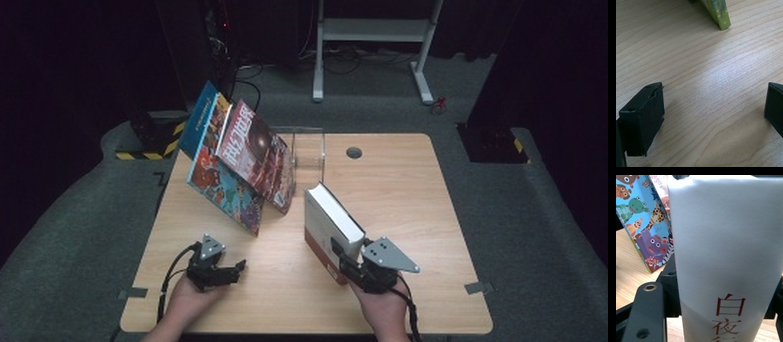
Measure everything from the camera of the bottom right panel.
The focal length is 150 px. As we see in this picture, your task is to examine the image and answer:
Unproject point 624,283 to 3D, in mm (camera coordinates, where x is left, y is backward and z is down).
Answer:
(153, -310, 52)

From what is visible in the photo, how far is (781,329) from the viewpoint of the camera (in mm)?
72

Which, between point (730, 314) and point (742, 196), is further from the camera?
point (730, 314)

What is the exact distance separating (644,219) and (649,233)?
0.101 ft

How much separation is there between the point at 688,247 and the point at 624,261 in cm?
36.9

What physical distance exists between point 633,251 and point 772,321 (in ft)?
1.19

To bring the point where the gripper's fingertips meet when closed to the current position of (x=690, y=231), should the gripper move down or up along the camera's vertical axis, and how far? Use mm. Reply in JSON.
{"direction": "up", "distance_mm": 18}

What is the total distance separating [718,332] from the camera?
7.6cm

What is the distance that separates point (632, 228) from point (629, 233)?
1.3 cm

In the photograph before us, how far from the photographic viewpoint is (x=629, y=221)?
0.974ft

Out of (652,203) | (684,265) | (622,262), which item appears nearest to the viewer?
(684,265)

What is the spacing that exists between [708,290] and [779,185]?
4.3 centimetres

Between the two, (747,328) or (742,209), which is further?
(747,328)

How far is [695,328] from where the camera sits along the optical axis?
8.0 centimetres

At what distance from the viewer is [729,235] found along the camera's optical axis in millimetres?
48

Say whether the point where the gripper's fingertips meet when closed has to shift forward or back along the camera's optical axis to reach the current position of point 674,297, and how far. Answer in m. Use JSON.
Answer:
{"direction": "back", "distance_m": 0.030}

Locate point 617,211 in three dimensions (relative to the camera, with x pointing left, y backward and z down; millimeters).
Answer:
(153, -283, -88)

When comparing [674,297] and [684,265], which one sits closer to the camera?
[684,265]

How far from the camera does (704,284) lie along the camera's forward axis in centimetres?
6.1

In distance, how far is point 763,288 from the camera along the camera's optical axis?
6.2cm

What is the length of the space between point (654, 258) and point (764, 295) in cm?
30.0

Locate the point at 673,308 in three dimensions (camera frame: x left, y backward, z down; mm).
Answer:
(14, -84, 28)

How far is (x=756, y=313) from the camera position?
0.07 metres

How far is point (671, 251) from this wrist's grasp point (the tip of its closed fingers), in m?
0.27

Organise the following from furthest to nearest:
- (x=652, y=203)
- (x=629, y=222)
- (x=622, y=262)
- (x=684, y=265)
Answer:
(x=622, y=262)
(x=652, y=203)
(x=629, y=222)
(x=684, y=265)

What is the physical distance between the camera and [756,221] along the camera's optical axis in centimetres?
4.5

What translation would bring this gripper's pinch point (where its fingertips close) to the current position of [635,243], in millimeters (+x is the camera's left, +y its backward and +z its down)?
(141, -195, -39)
